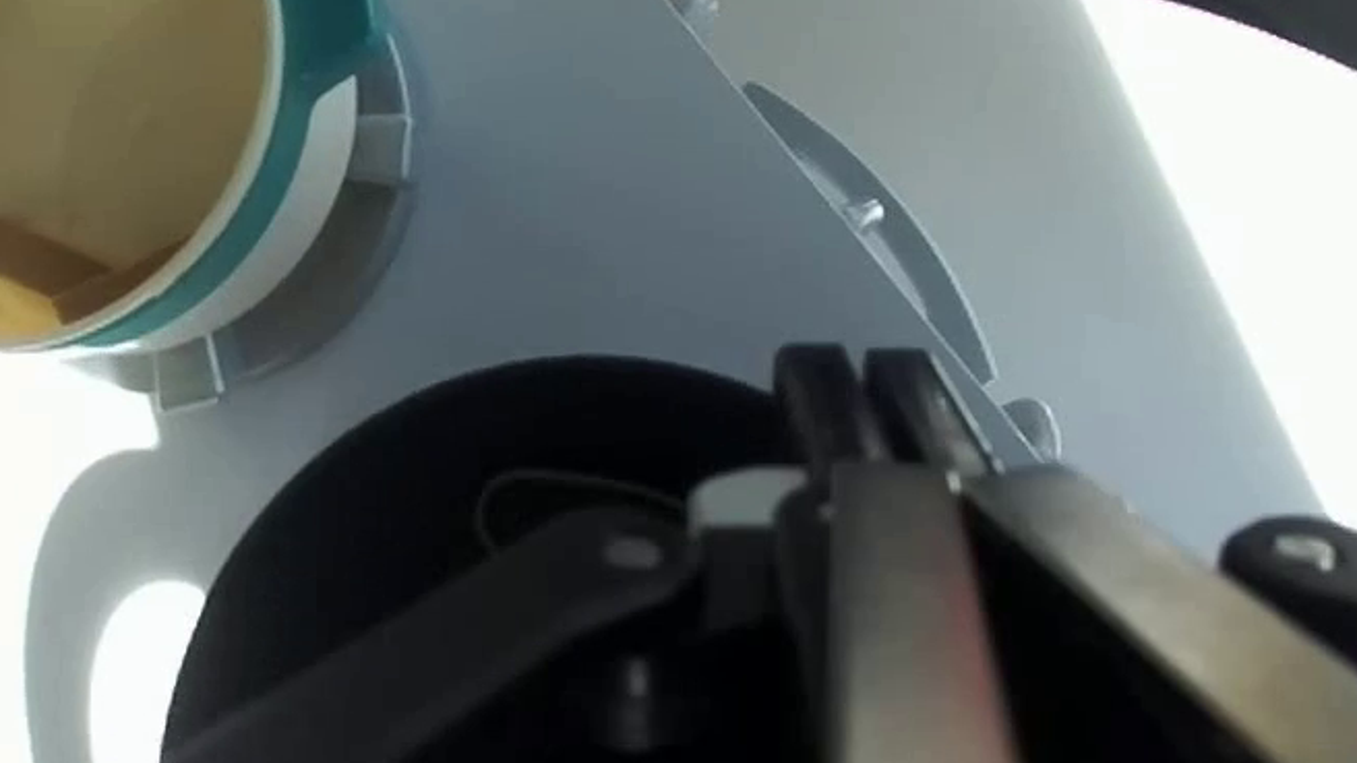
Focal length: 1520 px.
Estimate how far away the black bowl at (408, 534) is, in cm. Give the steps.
Actual size ≈ 11.0 cm
Edge pixels: (200, 614), (729, 378)
Size in pixels = √((729 − 200)² + (614 − 378)²) = 579 px
Depth = focal length × actual size / size in pixels = 1520 × 11.0 / 579 = 28.9 cm
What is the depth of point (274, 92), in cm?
31.0
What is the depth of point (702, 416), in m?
0.281
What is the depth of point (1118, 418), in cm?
77.1
